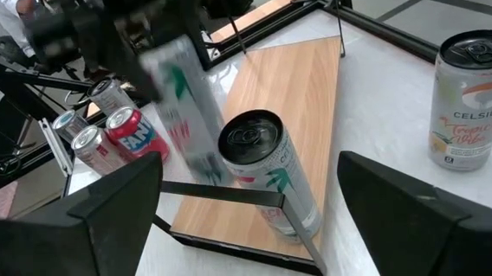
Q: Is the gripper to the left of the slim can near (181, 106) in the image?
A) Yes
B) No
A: B)
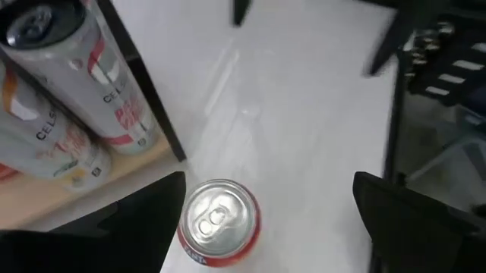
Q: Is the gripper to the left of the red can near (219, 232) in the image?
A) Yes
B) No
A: B)
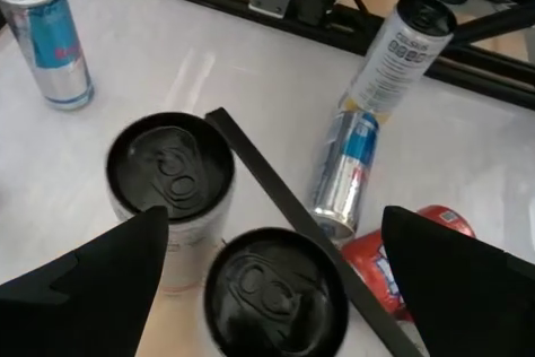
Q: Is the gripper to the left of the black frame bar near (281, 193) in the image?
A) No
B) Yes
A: B)
